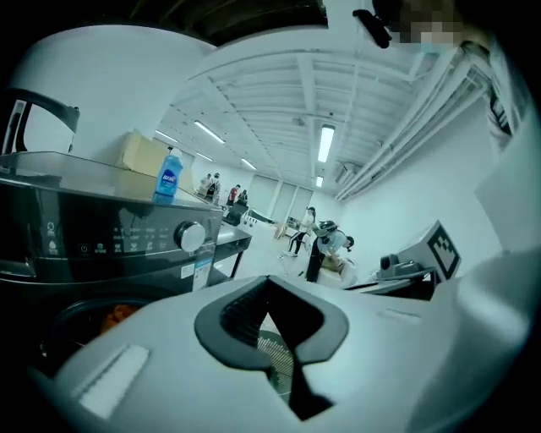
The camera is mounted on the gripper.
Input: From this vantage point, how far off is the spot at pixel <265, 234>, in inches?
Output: 137.4 in
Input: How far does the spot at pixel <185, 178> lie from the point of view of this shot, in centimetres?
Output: 82.7 cm
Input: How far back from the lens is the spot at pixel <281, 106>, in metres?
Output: 1.835 m
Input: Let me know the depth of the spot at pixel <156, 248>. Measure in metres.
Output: 0.184 m
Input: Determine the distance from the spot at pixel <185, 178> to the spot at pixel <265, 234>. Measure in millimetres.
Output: 2844 mm
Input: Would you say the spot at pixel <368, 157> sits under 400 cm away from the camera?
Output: yes
